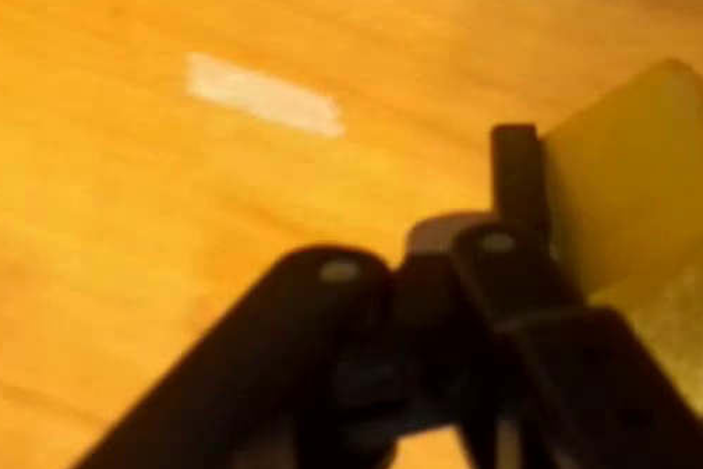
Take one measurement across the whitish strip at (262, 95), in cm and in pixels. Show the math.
Actual span ≈ 4.4 cm
Endpoints: (184, 71), (344, 122)
Apparent span = √((344 - 184)² + (122 - 71)²) = 168 px
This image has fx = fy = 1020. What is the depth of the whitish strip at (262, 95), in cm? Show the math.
Distance from the camera = focal length · actual span / apparent span = 1020 · 4.4 / 168 = 26.7 cm
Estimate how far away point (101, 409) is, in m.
0.362
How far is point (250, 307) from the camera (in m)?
0.110
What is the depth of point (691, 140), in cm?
14.2
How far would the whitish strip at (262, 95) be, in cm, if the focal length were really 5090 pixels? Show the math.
Distance from the camera = focal length · actual span / apparent span = 5090 · 4.4 / 168 = 133.3 cm
